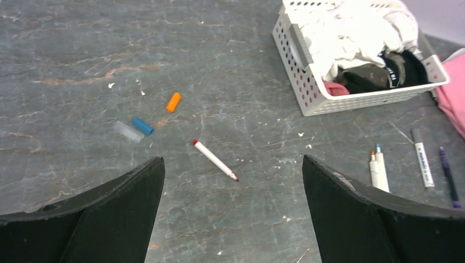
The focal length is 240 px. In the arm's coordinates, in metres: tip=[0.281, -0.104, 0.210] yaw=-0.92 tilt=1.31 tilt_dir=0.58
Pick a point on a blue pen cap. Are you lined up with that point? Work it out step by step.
Blue pen cap: pixel (139, 124)
Spot straight below the gripper: (198, 203)
Gap right in the picture: about -0.090 m
Gap up in the picture: about 0.104 m
Picture right, in the arm's axes = (cos(yaw), sin(yaw)) = (cos(-0.92), sin(-0.92)) = (0.606, -0.796)
Picture up, in the arm's axes = (-sin(yaw), cos(yaw)) = (0.796, 0.606)
Move = gap right * picture right + gap up * picture up = -0.090 * (0.606, -0.796) + 0.104 * (0.796, 0.606) = (0.028, 0.135) m
Target = tip + move = (0.281, -0.104) + (0.028, 0.135) = (0.309, 0.031) m
Length of the move = sqrt(0.028^2 + 0.135^2) = 0.138 m
Lined up (within 0.02 m)? 0.138 >= 0.02, so no
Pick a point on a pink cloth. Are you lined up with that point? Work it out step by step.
Pink cloth: pixel (336, 90)
Spot straight below the gripper: (198, 203)
Gap right in the picture: about 0.189 m
Gap up in the picture: about 0.159 m
Picture right, in the arm's axes = (cos(yaw), sin(yaw)) = (cos(-0.92), sin(-0.92)) = (0.606, -0.796)
Picture up, in the arm's axes = (-sin(yaw), cos(yaw)) = (0.796, 0.606)
Move = gap right * picture right + gap up * picture up = 0.189 * (0.606, -0.796) + 0.159 * (0.796, 0.606) = (0.241, -0.054) m
Target = tip + move = (0.281, -0.104) + (0.241, -0.054) = (0.522, -0.158) m
Length of the move = sqrt(0.241^2 + (-0.054)^2) = 0.247 m
Lined up (within 0.02 m)? 0.247 >= 0.02, so no
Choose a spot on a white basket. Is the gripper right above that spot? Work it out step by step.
White basket: pixel (317, 102)
Spot straight below the gripper: (198, 203)
Gap right in the picture: about 0.172 m
Gap up in the picture: about 0.152 m
Picture right, in the arm's axes = (cos(yaw), sin(yaw)) = (cos(-0.92), sin(-0.92)) = (0.606, -0.796)
Picture up, in the arm's axes = (-sin(yaw), cos(yaw)) = (0.796, 0.606)
Move = gap right * picture right + gap up * picture up = 0.172 * (0.606, -0.796) + 0.152 * (0.796, 0.606) = (0.225, -0.045) m
Target = tip + move = (0.281, -0.104) + (0.225, -0.045) = (0.506, -0.149) m
Length of the move = sqrt(0.225^2 + (-0.045)^2) = 0.229 m
Lined up (within 0.02 m)? 0.229 >= 0.02, so no
